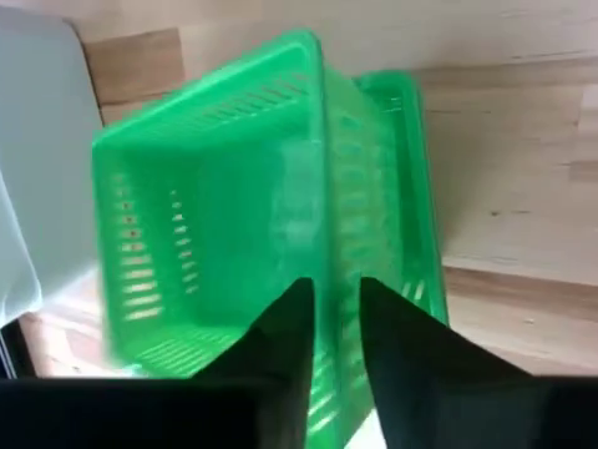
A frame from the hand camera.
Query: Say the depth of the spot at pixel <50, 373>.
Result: It's 49.1 cm away.
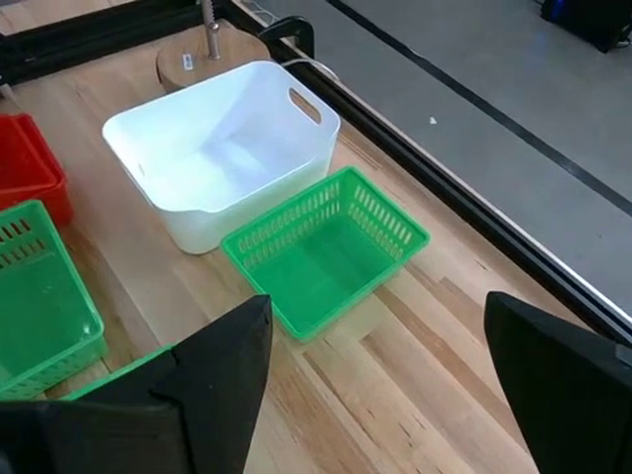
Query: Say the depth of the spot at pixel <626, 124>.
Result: It's 210.8 cm away.
